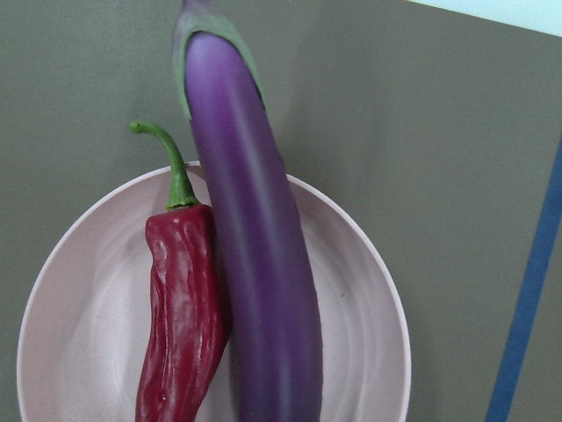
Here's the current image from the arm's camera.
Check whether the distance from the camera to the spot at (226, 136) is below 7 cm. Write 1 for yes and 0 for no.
0
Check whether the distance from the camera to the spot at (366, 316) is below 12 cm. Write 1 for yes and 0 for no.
0
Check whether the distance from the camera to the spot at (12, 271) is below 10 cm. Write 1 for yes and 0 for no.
0
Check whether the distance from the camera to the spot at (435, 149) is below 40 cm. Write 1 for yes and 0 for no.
1
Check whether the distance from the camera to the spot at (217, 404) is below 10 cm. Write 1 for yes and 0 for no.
0
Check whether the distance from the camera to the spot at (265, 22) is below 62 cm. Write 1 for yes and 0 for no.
1
